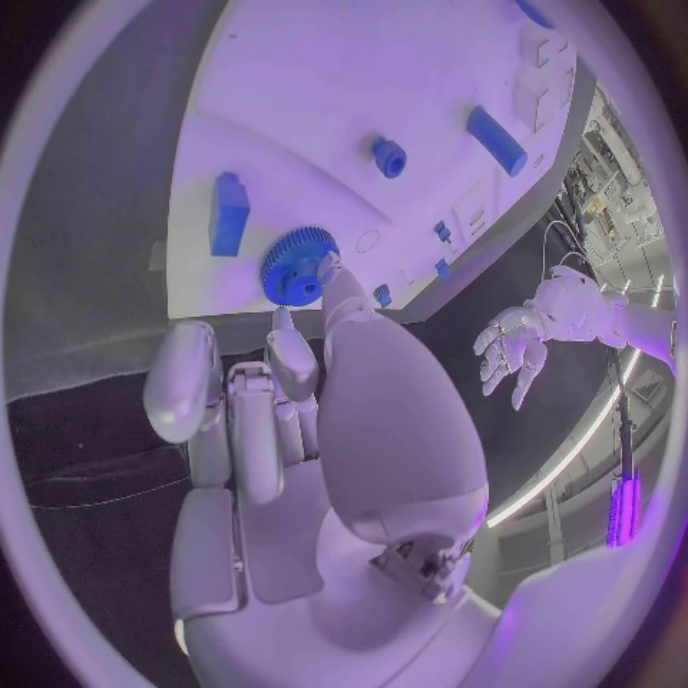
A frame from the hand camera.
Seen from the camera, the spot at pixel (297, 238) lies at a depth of 11.1 cm.
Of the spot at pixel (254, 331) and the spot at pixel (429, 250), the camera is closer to the spot at pixel (254, 331).
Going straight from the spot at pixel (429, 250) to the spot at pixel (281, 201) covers 20.4 cm.
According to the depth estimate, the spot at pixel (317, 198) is 10.2 cm from the camera.
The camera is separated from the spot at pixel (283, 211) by 9.9 cm.
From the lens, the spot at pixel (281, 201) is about 9.3 cm away.
